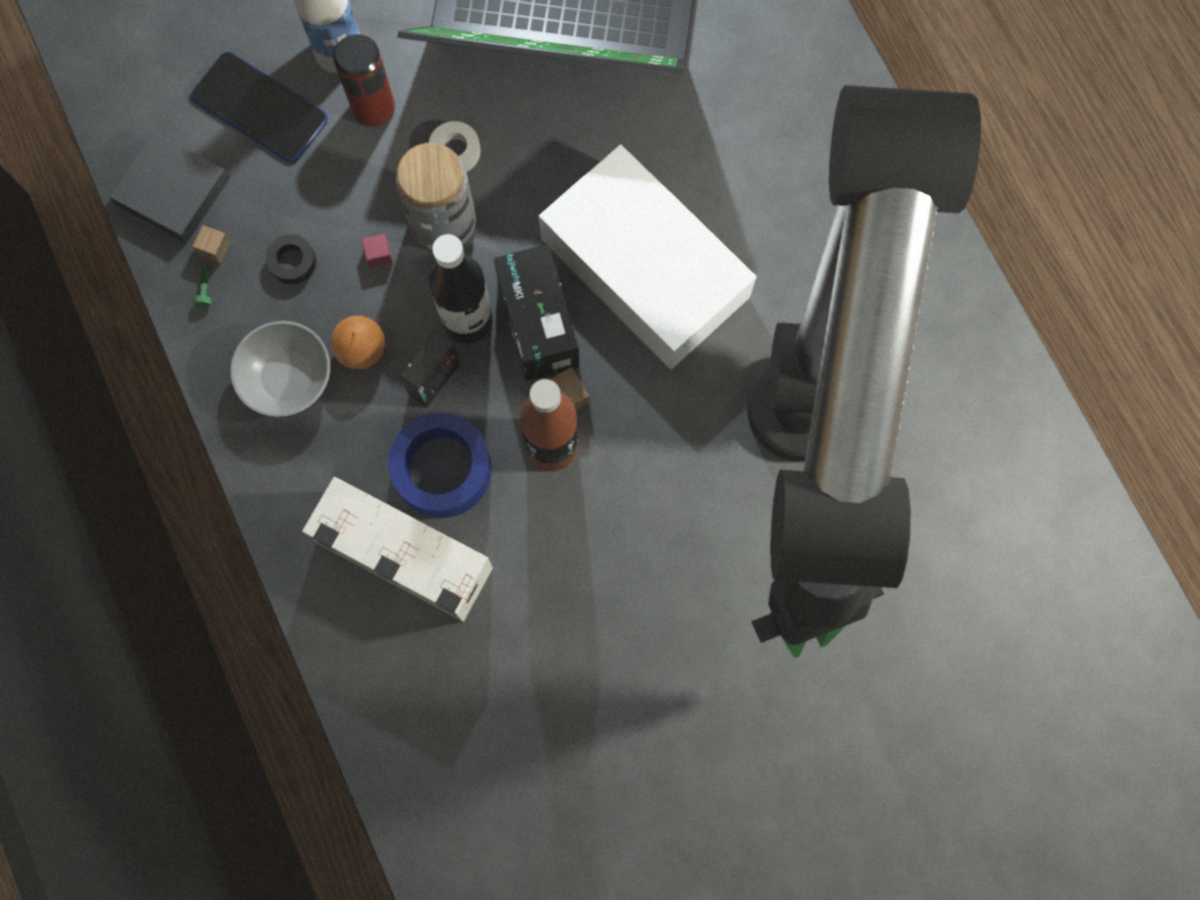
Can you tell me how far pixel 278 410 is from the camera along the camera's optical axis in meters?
1.61

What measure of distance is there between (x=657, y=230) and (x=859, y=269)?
1.749 feet

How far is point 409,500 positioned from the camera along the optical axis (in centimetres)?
155.4

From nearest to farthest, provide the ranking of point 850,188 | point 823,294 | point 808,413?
point 850,188 < point 823,294 < point 808,413

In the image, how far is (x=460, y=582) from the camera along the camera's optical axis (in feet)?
4.93

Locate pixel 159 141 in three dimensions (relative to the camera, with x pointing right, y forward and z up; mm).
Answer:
(-526, 1671, 369)

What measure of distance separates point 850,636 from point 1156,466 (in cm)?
92.6

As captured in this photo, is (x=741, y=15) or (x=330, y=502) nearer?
(x=330, y=502)

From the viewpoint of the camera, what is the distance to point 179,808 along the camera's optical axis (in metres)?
1.63

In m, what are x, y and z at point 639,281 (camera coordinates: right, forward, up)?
(0.045, 1.584, 0.191)

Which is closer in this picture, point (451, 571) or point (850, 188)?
point (850, 188)

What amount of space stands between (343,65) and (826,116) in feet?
1.91

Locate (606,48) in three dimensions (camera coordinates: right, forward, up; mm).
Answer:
(8, 1717, 493)

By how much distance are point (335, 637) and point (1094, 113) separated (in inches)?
63.05

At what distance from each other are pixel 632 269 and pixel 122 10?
28.87 inches

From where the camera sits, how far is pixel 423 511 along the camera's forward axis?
1.57 m

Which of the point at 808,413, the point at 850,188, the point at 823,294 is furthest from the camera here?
the point at 808,413

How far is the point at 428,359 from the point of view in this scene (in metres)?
1.55

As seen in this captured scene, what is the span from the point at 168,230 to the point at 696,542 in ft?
2.37

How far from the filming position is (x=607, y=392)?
1.63 metres

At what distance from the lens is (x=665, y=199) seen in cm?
160.6

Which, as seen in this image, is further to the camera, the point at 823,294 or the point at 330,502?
the point at 330,502

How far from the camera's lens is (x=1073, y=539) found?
62.81 inches
